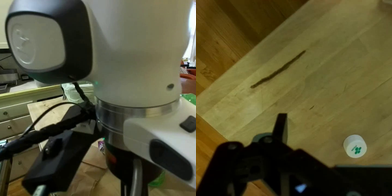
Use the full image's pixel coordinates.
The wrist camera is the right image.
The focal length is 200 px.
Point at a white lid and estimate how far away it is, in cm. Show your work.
Position in the image: (355, 146)
Edges: (349, 136), (360, 157)
Size in pixels = √((360 − 349)² + (157 − 136)²) = 24 px
Real size ≈ 3.3 cm
Depth = focal length × real size ÷ size in pixels = 200 × 3.3 ÷ 24 = 27.5 cm
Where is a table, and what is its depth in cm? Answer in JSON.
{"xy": [317, 90], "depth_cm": 25.9}
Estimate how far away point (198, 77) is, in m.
1.150
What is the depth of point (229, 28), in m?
1.073
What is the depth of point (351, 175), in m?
0.087
